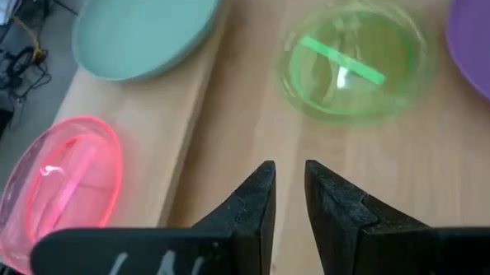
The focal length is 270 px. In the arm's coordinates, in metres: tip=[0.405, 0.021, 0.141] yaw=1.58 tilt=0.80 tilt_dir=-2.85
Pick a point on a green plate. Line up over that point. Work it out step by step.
Green plate: pixel (143, 23)
Spot straight below the gripper: (323, 212)
Error right in the picture ≈ -0.182 m
Error up in the picture ≈ 0.213 m
Picture right, in the arm's axes = (cos(yaw), sin(yaw)) = (cos(1.58), sin(1.58)) = (-0.009, 1.000)
Picture up, in the arm's axes = (-sin(yaw), cos(yaw)) = (-1.000, -0.009)
Move = error right · picture right + error up · picture up = -0.182 · (-0.009, 1.000) + 0.213 · (-1.000, -0.009) = (-0.211, -0.184) m
Goal = tip + move = (0.405, 0.021) + (-0.211, -0.184) = (0.194, -0.163) m
Length of the move = √((-0.211)² + (-0.184)²) = 0.280 m
Lined up before the move (within 0.02 m)? 0.280 ≥ 0.02, so no
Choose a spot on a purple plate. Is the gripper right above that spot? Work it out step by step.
Purple plate: pixel (487, 32)
Spot straight below the gripper: (323, 212)
Error right in the picture ≈ 0.159 m
Error up in the picture ≈ 0.147 m
Picture right, in the arm's axes = (cos(yaw), sin(yaw)) = (cos(1.58), sin(1.58)) = (-0.009, 1.000)
Picture up, in the arm's axes = (-sin(yaw), cos(yaw)) = (-1.000, -0.009)
Move = error right · picture right + error up · picture up = 0.159 · (-0.009, 1.000) + 0.147 · (-1.000, -0.009) = (-0.148, 0.158) m
Goal = tip + move = (0.405, 0.021) + (-0.148, 0.158) = (0.257, 0.179) m
Length of the move = √((-0.148)² + 0.158²) = 0.216 m
Lined up (within 0.02 m)? 0.216 ≥ 0.02, so no
